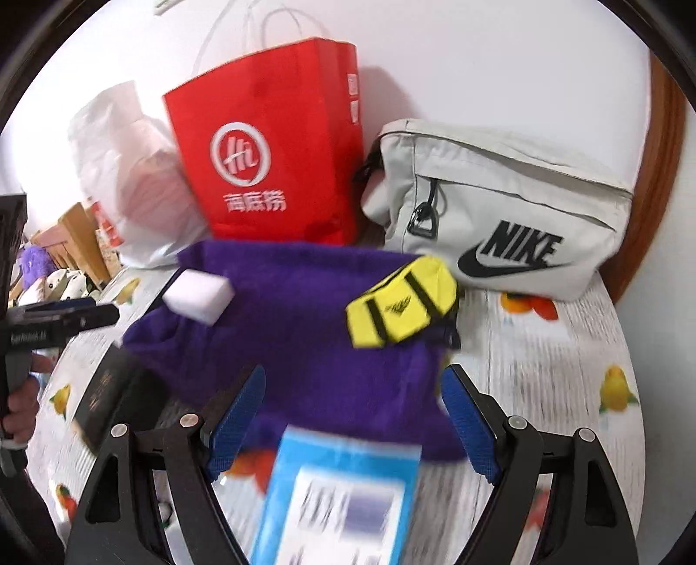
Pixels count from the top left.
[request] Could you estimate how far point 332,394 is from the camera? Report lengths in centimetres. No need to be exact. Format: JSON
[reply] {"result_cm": 22}
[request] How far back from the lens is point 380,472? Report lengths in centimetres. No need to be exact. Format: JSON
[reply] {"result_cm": 13}
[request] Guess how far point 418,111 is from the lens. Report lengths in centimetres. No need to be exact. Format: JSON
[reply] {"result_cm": 29}
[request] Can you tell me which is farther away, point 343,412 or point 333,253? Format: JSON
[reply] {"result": "point 333,253"}
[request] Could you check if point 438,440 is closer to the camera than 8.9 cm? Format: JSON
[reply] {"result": false}
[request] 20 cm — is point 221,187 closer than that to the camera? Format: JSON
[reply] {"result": false}
